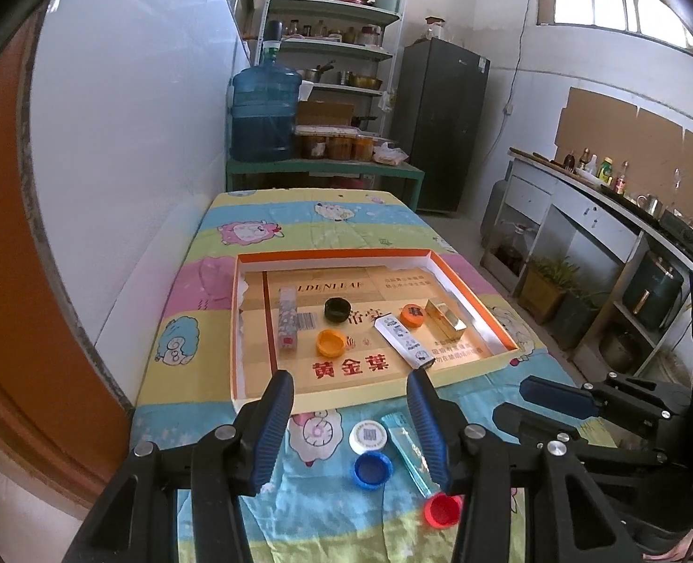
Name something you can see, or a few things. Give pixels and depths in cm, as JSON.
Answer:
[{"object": "black round cap", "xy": [338, 310], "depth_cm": 33.5}, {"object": "blue cap", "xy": [372, 470], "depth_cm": 18.8}, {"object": "printed code", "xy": [368, 436], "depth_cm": 20.6}, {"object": "gold rectangular box", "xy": [447, 319], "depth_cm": 33.1}, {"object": "long white cartoon-printed box", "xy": [405, 342], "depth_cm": 29.7}, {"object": "teal flat sachet", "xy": [408, 446], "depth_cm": 20.2}]

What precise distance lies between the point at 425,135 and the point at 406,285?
76.12 inches

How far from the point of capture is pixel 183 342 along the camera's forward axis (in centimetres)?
27.2

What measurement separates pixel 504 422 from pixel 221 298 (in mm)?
332

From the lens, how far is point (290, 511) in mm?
155

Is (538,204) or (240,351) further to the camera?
(538,204)

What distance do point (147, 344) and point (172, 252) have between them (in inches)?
6.56

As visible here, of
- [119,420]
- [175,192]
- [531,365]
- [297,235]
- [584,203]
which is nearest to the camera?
[119,420]

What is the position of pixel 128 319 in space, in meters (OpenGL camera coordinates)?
(-0.214, -0.033, -0.222)

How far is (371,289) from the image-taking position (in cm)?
39.1

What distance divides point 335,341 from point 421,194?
2155mm

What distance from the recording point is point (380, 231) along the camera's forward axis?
0.57m

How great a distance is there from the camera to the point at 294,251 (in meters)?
0.39

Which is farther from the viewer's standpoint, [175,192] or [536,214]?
[536,214]

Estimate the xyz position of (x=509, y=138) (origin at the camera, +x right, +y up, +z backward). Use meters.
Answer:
(1.266, 1.157, -1.800)

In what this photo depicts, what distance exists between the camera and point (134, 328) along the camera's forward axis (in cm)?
23.2

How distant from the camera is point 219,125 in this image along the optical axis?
739 millimetres

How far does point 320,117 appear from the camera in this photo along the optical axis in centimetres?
107.3
